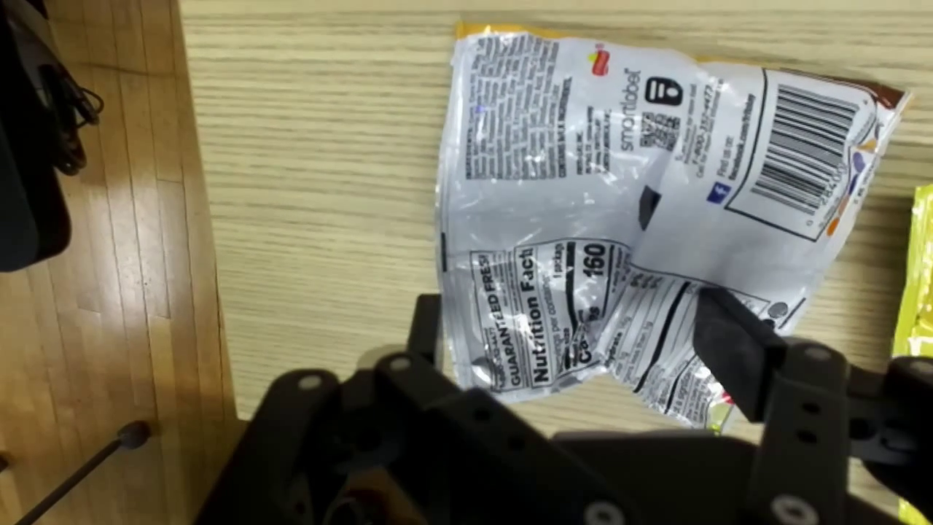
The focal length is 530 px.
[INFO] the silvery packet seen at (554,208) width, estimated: 12.1 cm.
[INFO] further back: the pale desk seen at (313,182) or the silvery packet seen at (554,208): The pale desk.
